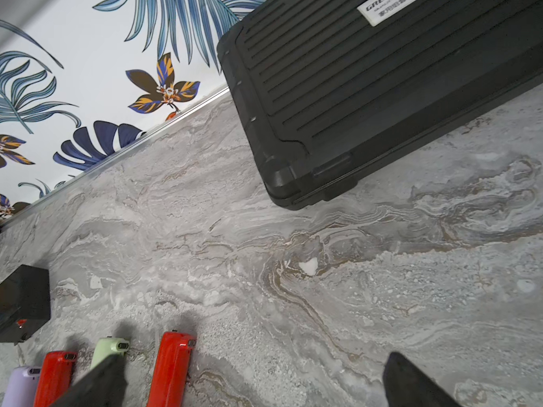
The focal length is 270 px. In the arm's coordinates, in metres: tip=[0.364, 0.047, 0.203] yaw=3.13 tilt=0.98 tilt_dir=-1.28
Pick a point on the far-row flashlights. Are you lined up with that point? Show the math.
Far-row flashlights: at (168, 379)
Where the gripper would land if it went straight down: (339, 361)
Gap right in the image: about -0.180 m
Gap up in the image: about -0.018 m
Image right, in the arm's axes = (cos(yaw), sin(yaw)) = (cos(3.13), sin(3.13)) = (-1.000, 0.012)
Image up, in the arm's axes = (-sin(yaw), cos(yaw)) = (-0.012, -1.000)
Move = gap right * image right + gap up * image up = -0.180 * (-1.000, 0.012) + (-0.018) * (-0.012, -1.000) = (0.180, 0.016) m
Goal = tip + move = (0.364, 0.047) + (0.180, 0.016) = (0.544, 0.063) m
Length of the move = sqrt(0.180^2 + 0.016^2) = 0.181 m
Lined up (within 0.02 m)? 0.181 >= 0.02, so no
